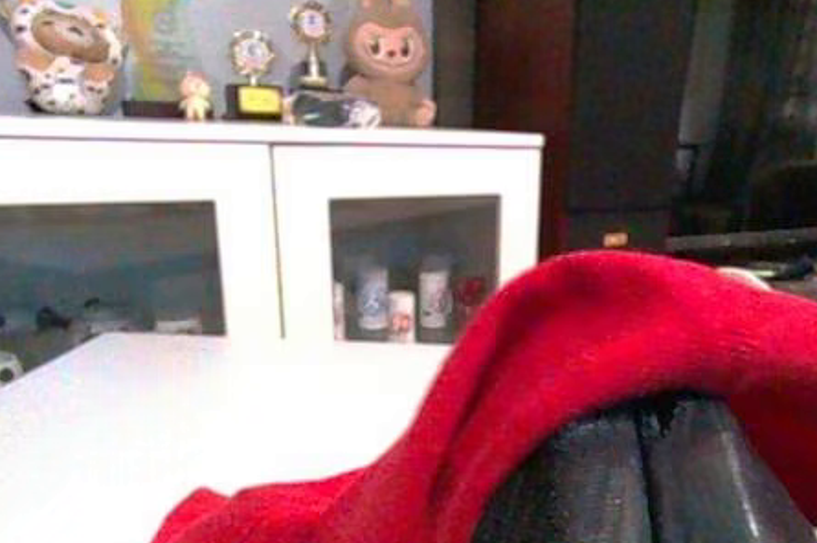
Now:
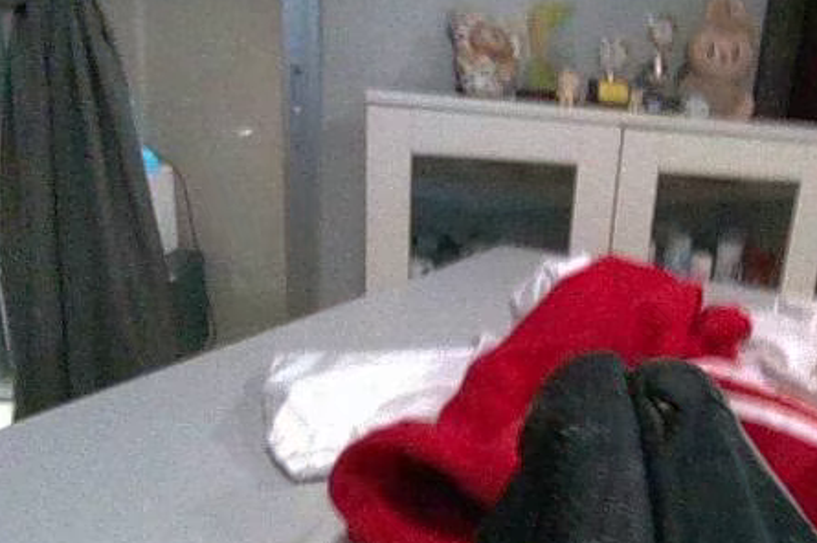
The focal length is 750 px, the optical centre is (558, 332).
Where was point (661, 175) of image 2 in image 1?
[333, 201]
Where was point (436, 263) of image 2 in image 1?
[22, 360]
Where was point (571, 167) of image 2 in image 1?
[208, 204]
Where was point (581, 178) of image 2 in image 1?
[223, 217]
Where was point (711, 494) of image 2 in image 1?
on the gripper
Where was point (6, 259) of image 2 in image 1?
out of view
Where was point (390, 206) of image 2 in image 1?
out of view
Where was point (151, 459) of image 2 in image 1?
out of view
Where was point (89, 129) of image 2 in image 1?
out of view
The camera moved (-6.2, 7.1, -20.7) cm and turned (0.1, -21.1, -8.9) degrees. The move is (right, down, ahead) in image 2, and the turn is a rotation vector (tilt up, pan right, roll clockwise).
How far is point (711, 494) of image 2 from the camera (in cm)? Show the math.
Match in image 1: it moves with the camera, so can't triangulate
Depth ≈ 6.6 cm
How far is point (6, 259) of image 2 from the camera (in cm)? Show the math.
Match in image 1: out of view, so can't triangulate
Depth ≈ 120.3 cm
